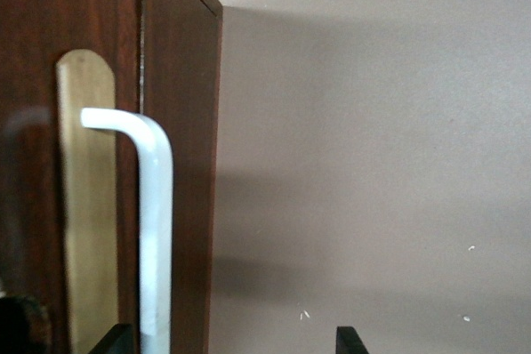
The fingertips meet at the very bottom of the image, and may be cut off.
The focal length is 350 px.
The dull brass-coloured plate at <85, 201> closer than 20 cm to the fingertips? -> Yes
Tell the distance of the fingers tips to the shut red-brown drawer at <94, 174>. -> I'd put it at 3.9 in.
